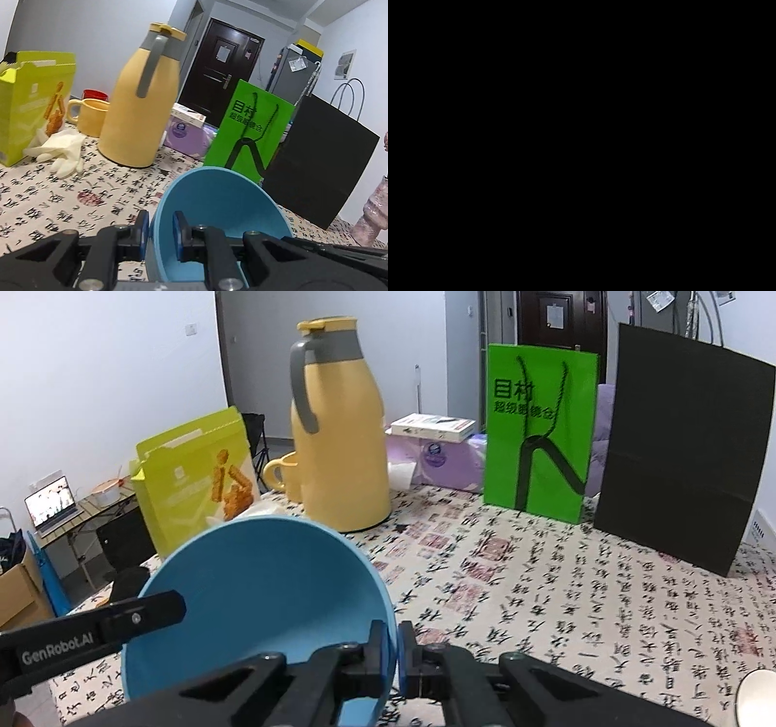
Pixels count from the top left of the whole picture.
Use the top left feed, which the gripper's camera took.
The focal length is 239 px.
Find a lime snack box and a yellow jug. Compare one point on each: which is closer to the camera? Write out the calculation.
Lime snack box: at (32, 108), depth ≈ 38.0 cm
Yellow jug: at (141, 111), depth ≈ 48.2 cm
Comparison: 38.0 < 48.2
Answer: lime snack box
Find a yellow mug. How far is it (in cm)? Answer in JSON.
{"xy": [89, 116], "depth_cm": 59.2}
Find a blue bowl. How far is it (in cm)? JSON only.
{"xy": [222, 210], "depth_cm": 22.3}
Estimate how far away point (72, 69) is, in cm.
48.4
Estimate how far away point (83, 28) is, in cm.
284.6
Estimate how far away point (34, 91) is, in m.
0.37
